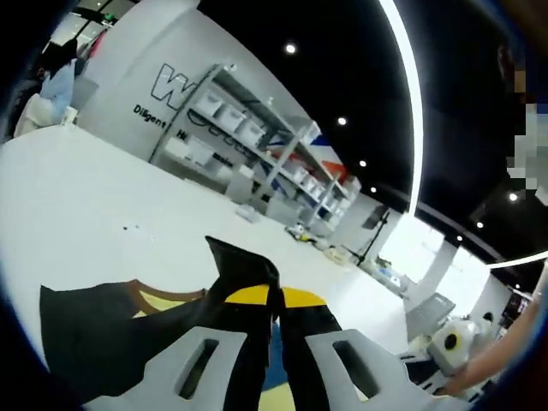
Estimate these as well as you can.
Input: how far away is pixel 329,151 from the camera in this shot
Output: 427.2 centimeters
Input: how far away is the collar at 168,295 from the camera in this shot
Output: 20.2 centimeters
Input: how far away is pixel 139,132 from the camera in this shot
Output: 167.7 centimeters
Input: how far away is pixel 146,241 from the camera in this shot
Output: 27.5 centimeters
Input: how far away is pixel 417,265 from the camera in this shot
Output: 395.0 centimeters
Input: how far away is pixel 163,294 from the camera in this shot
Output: 19.7 centimeters
